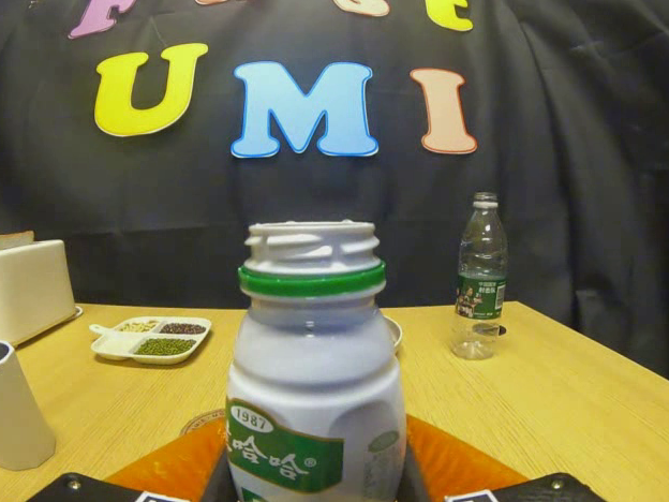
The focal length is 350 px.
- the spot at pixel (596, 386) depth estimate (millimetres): 291
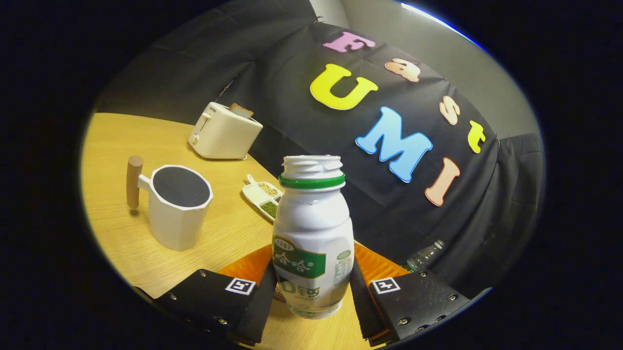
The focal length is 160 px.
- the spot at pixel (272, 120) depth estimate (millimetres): 800
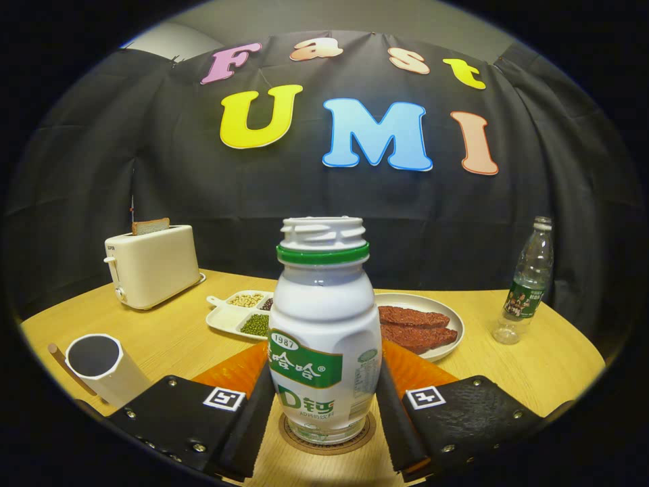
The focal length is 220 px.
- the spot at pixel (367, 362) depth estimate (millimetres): 89
